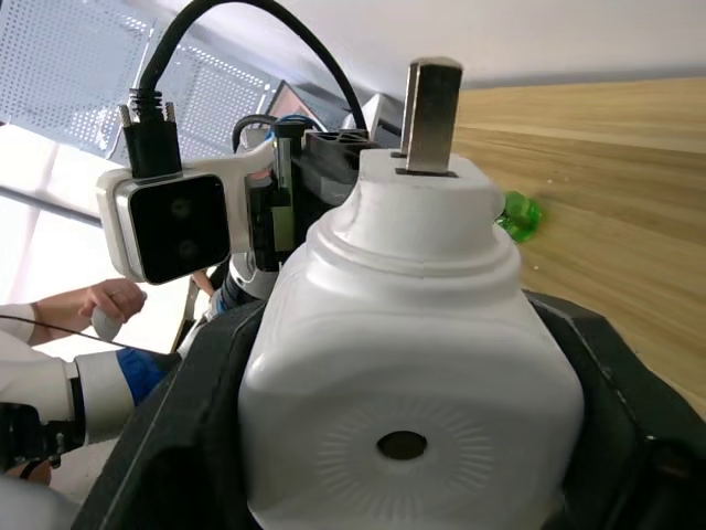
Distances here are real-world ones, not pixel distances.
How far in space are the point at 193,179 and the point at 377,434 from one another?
0.443ft

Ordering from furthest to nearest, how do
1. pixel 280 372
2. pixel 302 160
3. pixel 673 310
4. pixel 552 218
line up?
pixel 552 218
pixel 673 310
pixel 302 160
pixel 280 372

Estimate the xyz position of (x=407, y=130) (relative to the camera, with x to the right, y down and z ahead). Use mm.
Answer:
(9, -23, 74)

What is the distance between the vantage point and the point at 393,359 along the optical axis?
62 millimetres

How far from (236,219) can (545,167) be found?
13.96 inches

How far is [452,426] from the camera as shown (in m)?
0.067

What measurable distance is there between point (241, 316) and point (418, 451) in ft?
0.131

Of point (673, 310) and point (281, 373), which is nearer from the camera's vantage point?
point (281, 373)

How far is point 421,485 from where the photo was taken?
7.5 cm

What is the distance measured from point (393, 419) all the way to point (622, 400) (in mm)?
33

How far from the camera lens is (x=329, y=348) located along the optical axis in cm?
6.2

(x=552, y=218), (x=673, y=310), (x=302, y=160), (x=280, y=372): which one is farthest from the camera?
(x=552, y=218)

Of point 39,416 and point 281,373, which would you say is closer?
point 281,373

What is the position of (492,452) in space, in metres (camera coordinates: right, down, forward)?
(0.022, 0.030, 0.069)

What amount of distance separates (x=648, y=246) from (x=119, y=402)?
40.9 centimetres

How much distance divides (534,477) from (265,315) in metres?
0.053

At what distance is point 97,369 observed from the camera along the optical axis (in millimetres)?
329

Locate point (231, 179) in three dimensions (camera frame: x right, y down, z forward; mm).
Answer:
(-53, -37, 186)

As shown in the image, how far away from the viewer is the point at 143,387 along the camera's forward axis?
1.087ft

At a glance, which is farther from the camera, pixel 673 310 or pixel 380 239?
pixel 673 310

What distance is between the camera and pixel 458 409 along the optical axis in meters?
0.065

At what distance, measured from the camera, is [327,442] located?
0.068 meters

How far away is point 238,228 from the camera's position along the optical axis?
192 millimetres
